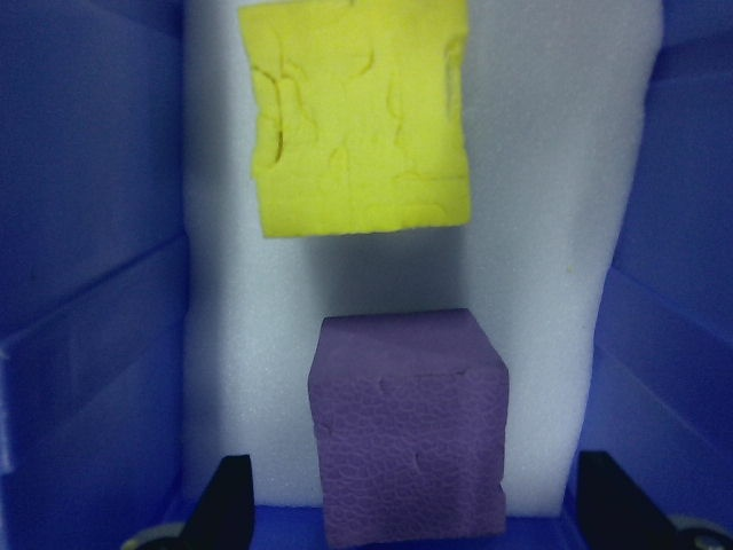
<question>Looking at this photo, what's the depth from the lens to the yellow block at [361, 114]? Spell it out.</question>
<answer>six inches</answer>
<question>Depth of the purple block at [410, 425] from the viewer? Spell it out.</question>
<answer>six inches</answer>
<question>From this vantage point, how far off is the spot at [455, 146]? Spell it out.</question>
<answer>six inches</answer>
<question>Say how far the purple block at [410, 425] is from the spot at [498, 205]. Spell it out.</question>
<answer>four inches</answer>
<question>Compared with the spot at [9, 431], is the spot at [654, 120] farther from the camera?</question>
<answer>yes</answer>
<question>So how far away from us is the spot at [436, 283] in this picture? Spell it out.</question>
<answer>eight inches</answer>
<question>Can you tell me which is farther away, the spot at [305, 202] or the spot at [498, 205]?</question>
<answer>the spot at [498, 205]</answer>
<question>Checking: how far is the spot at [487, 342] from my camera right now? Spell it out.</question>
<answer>seven inches</answer>
